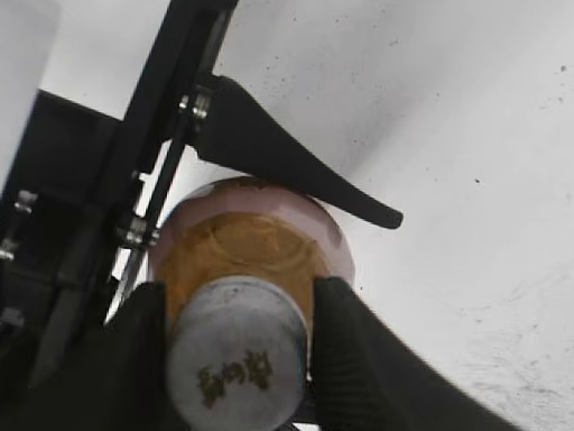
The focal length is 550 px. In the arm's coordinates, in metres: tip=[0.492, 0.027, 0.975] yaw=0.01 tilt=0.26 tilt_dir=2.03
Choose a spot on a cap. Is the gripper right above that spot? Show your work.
Cap: at (238, 372)
Spot straight below the gripper: (240, 321)
Offset right in the picture ≈ 0.001 m
Offset up in the picture ≈ -0.003 m
Picture right, in the arm's axes = (cos(yaw), sin(yaw)) = (cos(0.01), sin(0.01)) = (1.000, 0.010)
Picture up, in the arm's axes = (-sin(yaw), cos(yaw)) = (-0.010, 1.000)
Move = offset right × picture right + offset up × picture up = 0.001 × (1.000, 0.010) + (-0.003) × (-0.010, 1.000) = (0.001, -0.003) m
Goal = tip + move = (0.492, 0.027) + (0.001, -0.003) = (0.493, 0.024) m
Length of the move = √(0.001² + (-0.003)²) = 0.003 m
Lined up (within 0.02 m)? 0.003 < 0.02, so yes
